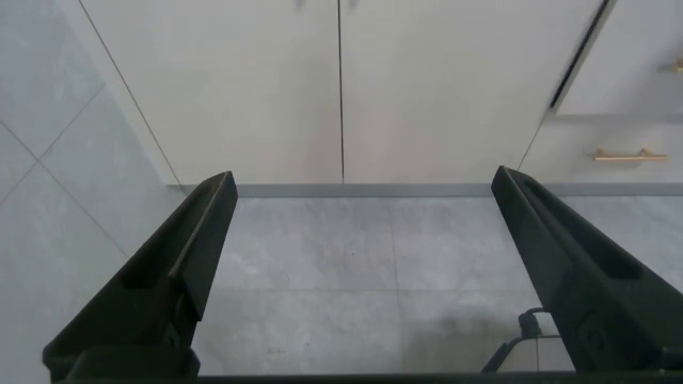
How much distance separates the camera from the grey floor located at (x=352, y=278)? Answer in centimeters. 84.7
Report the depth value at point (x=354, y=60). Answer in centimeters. 62.6
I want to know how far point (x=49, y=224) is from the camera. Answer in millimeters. 538
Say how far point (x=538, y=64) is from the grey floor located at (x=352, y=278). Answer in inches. 23.3
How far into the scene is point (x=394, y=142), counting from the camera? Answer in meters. 0.777
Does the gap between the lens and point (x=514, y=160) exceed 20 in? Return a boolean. True
